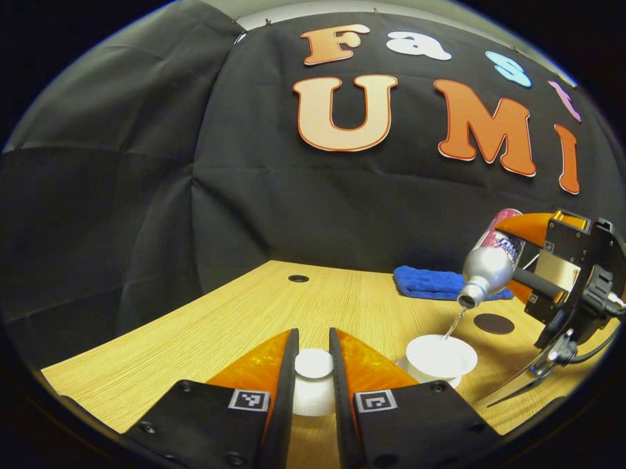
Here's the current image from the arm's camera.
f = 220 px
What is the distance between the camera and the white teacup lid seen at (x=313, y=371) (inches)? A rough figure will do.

3 in

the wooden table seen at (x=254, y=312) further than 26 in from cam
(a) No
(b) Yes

a

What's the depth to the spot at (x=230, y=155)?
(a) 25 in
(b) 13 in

a

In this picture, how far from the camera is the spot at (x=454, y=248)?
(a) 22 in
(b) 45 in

a

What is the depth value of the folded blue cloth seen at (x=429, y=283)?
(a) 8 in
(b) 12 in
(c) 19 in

c

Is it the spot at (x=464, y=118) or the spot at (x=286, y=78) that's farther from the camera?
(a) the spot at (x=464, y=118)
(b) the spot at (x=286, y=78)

b

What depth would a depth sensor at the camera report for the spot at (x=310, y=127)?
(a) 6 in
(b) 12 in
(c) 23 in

c

